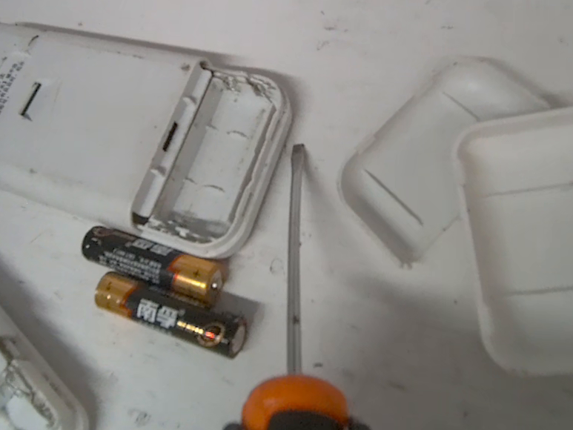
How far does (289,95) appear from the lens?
6.16 inches

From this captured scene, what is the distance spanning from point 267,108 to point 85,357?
0.276 ft

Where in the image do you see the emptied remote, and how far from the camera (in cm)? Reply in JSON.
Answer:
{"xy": [64, 127], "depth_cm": 15.4}

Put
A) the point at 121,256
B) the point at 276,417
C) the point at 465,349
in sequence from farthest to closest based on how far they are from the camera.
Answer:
the point at 121,256
the point at 465,349
the point at 276,417

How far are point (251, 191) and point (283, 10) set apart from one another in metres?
0.067

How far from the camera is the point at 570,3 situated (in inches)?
5.59

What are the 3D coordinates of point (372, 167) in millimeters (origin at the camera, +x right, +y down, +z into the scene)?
(24, -13, 137)

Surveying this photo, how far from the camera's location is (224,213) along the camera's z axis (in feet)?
0.463

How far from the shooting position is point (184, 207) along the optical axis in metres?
0.144

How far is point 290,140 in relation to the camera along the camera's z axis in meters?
0.151

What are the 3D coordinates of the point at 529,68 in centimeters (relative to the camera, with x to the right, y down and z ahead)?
(7.0, -4.0, 13.9)

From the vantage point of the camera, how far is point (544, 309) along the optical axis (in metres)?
0.118

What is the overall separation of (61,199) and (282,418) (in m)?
0.095

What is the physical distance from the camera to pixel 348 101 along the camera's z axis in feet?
0.493

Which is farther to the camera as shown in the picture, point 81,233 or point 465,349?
point 81,233

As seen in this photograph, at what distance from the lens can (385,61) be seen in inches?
5.96

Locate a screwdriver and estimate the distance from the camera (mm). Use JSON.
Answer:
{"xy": [293, 265], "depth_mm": 139}

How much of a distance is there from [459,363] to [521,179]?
0.148ft

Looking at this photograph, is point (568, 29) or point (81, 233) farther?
point (81, 233)
